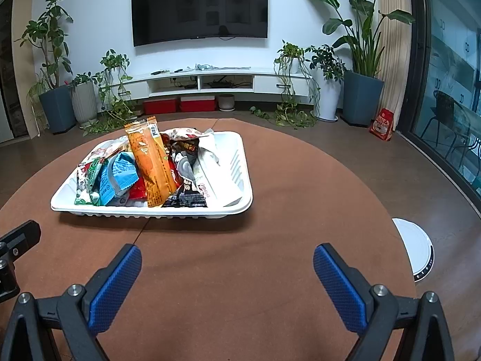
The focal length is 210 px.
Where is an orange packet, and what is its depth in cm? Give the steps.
Position in the image: (152, 166)
Endpoints: (138, 166), (167, 157)
Size in pixels = √((167 - 138)² + (166 - 157)²) = 30 px
Physical size ≈ 3.5 cm
Distance from the camera = focal length × physical size / size in pixels = 210 × 3.5 / 30 = 24.5 cm
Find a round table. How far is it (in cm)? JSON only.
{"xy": [226, 292], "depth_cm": 17.7}
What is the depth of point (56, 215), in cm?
24.8
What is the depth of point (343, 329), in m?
0.13
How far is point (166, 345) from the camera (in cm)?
13.2
